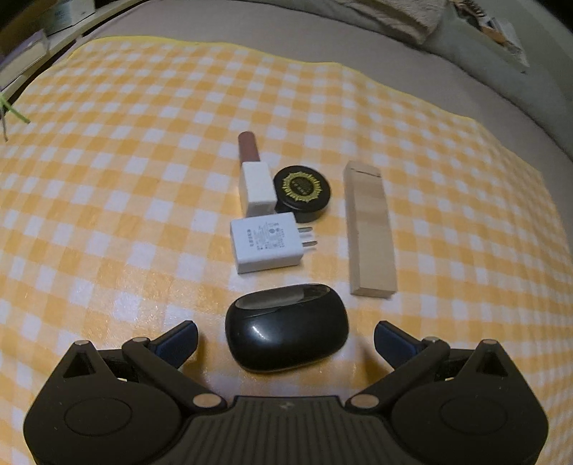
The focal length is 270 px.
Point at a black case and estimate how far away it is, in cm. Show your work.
Pixel: (287, 329)
Edges: (226, 339), (347, 316)
Size in the image = √((347 - 226)² + (339 - 316)²) = 123 px
True size ≈ 7.8 cm
Distance = focal length · true size / size in the image = 270 · 7.8 / 123 = 17.1 cm
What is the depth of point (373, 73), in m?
0.349
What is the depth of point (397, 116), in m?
0.304
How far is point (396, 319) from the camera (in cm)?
19.7
